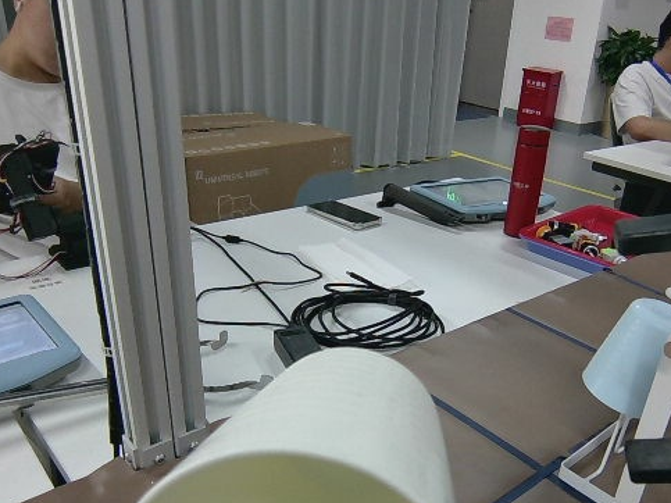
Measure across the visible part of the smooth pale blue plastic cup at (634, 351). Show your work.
True size ≈ 9.7 cm
Edges: (606, 404), (662, 301)
Apparent size = √((662 - 606)² + (404 - 301)²) = 117 px
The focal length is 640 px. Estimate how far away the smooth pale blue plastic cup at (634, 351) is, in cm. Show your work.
Distance = focal length · true size / apparent size = 640 · 9.7 / 117 = 53.1 cm
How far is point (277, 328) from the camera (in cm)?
93.8
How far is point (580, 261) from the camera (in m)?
1.210
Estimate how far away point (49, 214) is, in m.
1.033
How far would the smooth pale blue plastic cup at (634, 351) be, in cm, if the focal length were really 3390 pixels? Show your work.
Distance = focal length · true size / apparent size = 3390 · 9.7 / 117 = 281.1 cm
